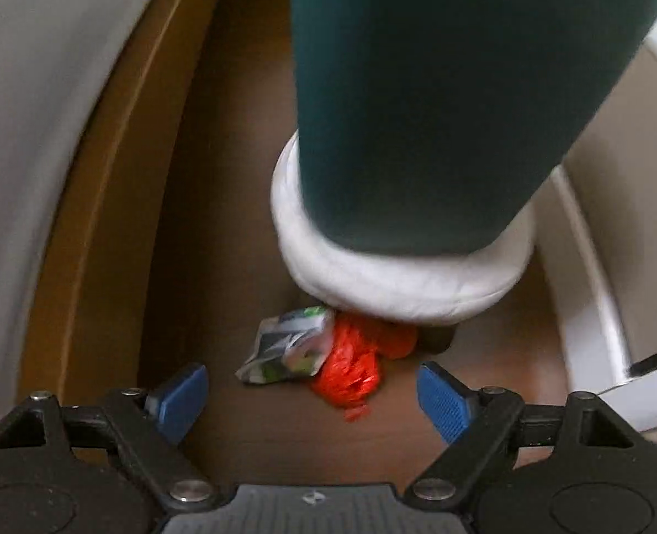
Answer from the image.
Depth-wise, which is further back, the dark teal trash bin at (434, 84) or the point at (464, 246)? The point at (464, 246), it's more distant.
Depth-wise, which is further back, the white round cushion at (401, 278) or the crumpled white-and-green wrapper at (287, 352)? The crumpled white-and-green wrapper, it's more distant.
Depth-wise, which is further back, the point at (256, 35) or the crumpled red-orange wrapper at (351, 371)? The point at (256, 35), it's more distant.
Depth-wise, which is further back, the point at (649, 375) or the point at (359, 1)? The point at (649, 375), it's more distant.
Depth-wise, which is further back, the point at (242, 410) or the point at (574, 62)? The point at (242, 410), it's more distant.
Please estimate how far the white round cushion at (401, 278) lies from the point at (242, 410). Approximately 0.248 m.
